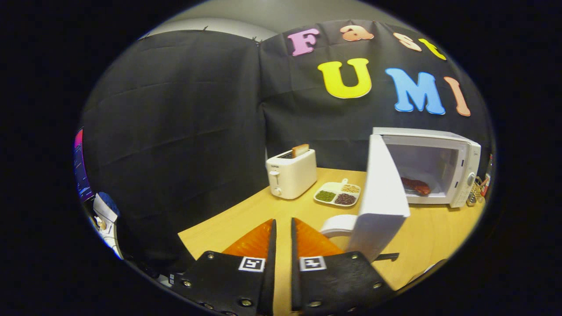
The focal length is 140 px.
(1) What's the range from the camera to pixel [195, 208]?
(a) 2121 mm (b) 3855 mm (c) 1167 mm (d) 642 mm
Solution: (d) 642 mm
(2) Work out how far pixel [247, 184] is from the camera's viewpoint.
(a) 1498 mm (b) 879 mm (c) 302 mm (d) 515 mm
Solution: (b) 879 mm
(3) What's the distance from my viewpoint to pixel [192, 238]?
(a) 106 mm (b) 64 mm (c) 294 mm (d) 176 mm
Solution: (c) 294 mm
